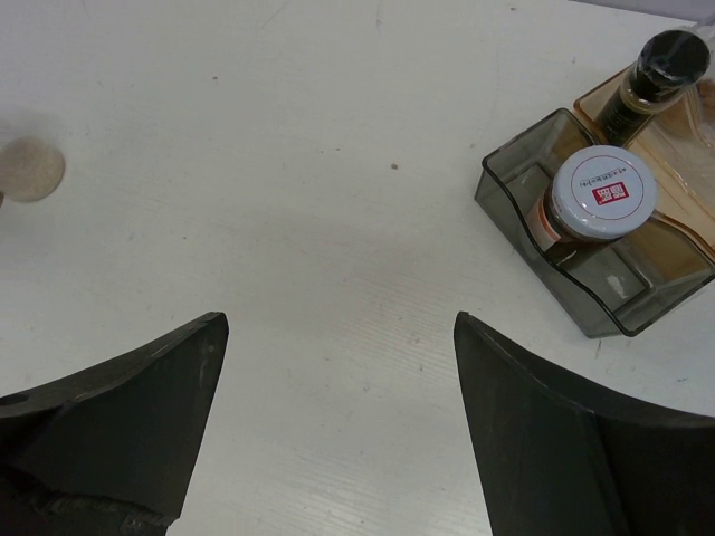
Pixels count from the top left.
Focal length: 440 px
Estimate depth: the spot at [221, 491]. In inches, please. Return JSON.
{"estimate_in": 13.5}
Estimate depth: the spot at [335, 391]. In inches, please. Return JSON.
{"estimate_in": 14.0}
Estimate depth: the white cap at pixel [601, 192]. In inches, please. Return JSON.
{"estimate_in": 10.8}
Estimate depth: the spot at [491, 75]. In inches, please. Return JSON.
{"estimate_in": 16.3}
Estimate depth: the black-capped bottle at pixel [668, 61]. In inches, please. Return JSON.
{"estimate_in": 11.1}
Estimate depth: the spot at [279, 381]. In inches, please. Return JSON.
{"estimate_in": 14.2}
